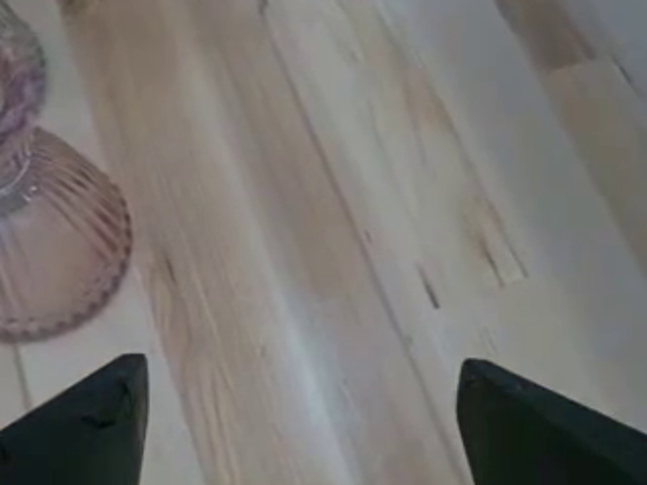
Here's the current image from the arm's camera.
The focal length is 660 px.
<question>is pixel <387, 265> closer than 0.3 meters to the camera
Answer in JSON.</question>
<answer>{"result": true}</answer>
<question>How far back from the lens is pixel <209, 172> in m? Answer in JSON.</question>
<answer>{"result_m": 0.237}</answer>
<question>Please determine whether pixel <625, 479> is closer to the camera than pixel <423, 354>. Answer in JSON.</question>
<answer>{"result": true}</answer>
